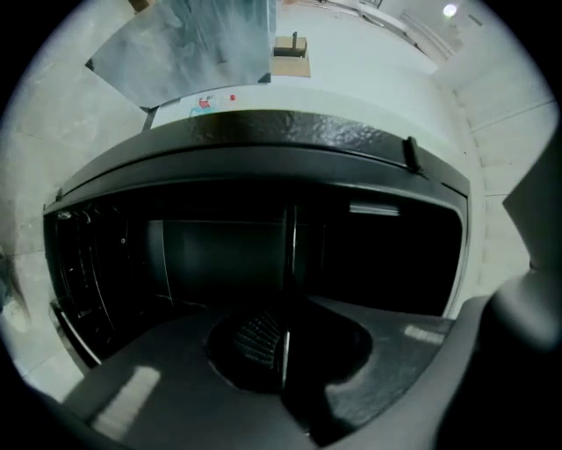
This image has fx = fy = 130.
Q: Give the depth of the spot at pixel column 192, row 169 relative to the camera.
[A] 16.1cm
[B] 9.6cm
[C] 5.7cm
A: [C]
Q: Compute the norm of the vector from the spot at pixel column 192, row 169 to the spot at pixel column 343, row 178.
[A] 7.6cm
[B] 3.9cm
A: [A]
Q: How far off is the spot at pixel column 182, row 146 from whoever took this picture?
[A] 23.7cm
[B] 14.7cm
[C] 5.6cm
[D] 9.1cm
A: [C]
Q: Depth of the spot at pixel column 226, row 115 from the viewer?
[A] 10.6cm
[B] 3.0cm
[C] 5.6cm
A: [C]
